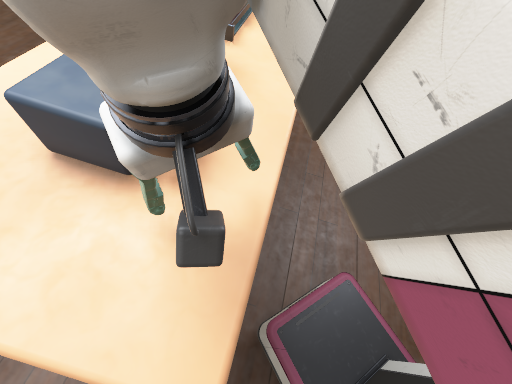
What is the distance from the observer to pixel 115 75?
80 mm

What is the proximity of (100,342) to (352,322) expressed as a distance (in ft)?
2.545

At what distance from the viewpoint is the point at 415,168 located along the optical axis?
0.041 metres

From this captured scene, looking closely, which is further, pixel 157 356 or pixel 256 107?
pixel 256 107

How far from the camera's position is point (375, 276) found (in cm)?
111.8

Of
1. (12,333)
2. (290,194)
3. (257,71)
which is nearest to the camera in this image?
(12,333)

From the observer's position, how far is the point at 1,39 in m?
1.617

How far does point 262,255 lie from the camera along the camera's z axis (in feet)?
3.552

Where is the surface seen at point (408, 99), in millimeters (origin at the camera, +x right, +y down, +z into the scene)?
(26, -16, 40)

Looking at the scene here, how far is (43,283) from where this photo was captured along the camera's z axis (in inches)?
8.95

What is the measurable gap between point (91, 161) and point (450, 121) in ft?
1.170

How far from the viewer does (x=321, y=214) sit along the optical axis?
1.262 meters

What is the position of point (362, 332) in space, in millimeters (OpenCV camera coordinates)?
(347, 457, 749)

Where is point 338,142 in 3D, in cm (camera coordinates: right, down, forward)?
(2.3, -1.4, 6.3)

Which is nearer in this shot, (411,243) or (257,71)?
(411,243)

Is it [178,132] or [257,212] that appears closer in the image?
[178,132]

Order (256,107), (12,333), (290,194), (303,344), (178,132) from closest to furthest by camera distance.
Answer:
(178,132) < (12,333) < (256,107) < (303,344) < (290,194)

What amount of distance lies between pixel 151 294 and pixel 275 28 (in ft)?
0.836

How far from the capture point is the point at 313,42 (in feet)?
0.191

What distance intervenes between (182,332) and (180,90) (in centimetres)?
22.5

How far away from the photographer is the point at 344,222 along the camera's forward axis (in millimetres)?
1258

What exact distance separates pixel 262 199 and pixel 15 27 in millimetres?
2595
